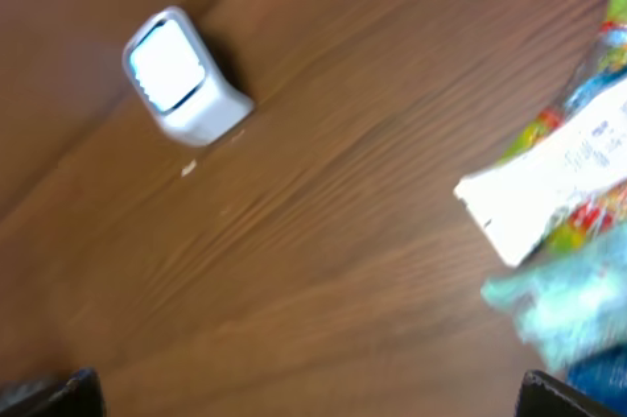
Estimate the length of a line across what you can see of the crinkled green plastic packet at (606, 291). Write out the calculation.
True size: about 6.9 cm
Endpoints: (591, 243), (623, 342)
Apparent size = sqrt((623 - 591)^2 + (342 - 243)^2) = 104 px
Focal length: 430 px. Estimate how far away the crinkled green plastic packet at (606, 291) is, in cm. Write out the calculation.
Distance from the camera = focal length * true size / apparent size = 430 * 6.9 / 104 = 28.5 cm
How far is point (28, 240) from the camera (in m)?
0.791
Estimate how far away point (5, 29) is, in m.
0.501
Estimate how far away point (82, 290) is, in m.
0.693
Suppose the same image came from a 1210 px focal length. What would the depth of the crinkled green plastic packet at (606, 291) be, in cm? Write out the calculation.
Distance from the camera = focal length * true size / apparent size = 1210 * 6.9 / 104 = 80.3 cm
